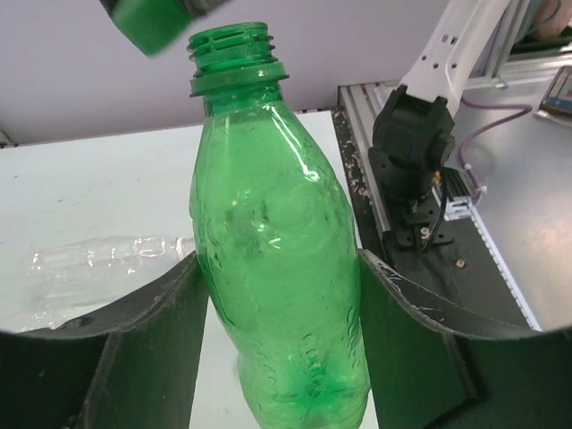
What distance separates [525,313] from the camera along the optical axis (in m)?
0.371

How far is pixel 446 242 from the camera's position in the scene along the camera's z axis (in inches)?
17.06

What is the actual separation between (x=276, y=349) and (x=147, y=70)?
0.687 m

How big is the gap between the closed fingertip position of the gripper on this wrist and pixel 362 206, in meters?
0.377

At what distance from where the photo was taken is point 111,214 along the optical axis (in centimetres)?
53.3

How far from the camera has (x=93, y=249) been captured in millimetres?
475

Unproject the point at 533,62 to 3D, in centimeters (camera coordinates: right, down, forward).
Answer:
(49.5, -31.4, 70.1)

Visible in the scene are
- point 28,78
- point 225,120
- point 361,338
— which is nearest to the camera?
point 225,120

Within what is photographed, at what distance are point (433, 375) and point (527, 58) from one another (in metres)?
0.866

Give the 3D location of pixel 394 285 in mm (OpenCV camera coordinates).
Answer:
(31, 20, 103)

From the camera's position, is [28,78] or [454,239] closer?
[454,239]

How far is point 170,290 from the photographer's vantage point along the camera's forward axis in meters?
0.099

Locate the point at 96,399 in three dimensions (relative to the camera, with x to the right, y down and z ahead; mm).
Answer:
(-35, 33, 62)

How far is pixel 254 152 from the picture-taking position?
0.107 meters

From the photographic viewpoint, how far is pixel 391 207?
47.7 cm

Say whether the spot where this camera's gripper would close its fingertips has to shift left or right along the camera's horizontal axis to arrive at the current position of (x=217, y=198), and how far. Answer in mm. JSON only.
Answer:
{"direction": "left", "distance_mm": 21}

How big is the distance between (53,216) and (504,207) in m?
0.665

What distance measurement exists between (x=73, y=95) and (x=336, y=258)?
2.541 ft

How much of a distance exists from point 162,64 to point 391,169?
484 mm

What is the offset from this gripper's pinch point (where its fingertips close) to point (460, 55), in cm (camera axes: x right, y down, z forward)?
(18.3, -18.8, 21.6)

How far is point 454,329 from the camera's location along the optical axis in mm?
68

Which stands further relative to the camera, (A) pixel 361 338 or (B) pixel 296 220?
(A) pixel 361 338

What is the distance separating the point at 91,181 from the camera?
1.943 feet

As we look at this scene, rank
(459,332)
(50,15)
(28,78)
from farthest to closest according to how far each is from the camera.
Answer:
(28,78) → (50,15) → (459,332)

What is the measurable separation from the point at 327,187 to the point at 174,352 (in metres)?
0.068

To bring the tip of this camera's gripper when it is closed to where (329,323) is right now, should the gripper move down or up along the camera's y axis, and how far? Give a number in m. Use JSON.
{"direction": "down", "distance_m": 0.021}

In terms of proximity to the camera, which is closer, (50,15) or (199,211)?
(199,211)
